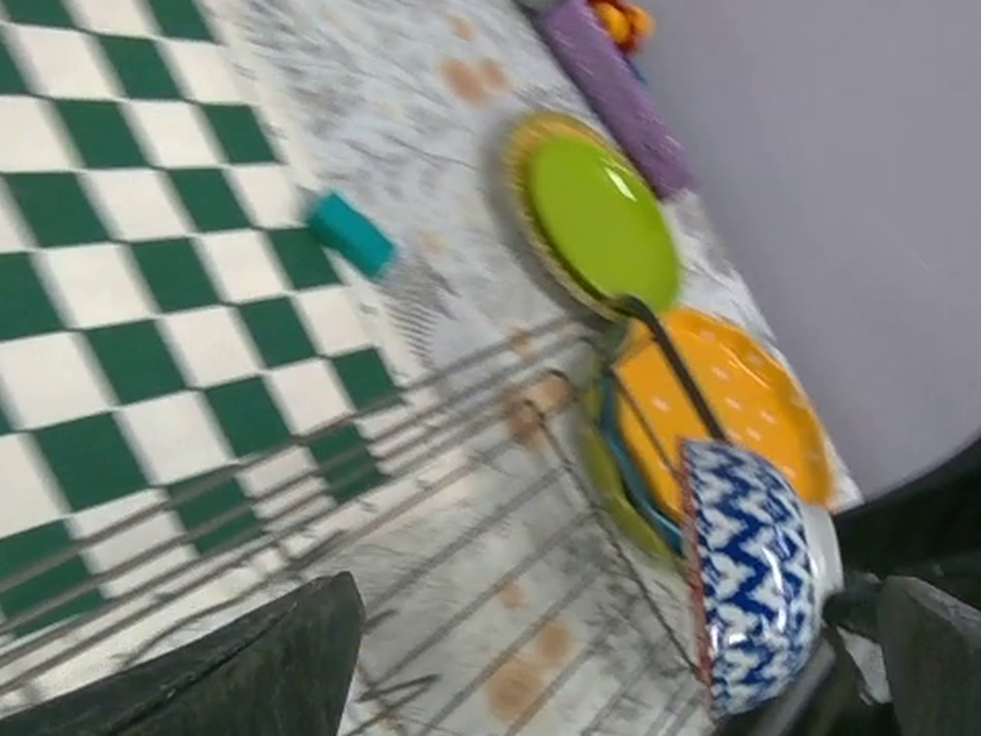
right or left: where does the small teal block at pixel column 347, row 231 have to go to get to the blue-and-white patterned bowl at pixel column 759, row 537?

right

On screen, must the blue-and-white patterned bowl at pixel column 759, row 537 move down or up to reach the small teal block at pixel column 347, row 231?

up

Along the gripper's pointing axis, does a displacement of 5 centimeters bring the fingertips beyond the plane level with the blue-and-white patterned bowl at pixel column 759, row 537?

no

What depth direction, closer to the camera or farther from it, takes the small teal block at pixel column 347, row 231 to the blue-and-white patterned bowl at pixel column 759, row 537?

closer

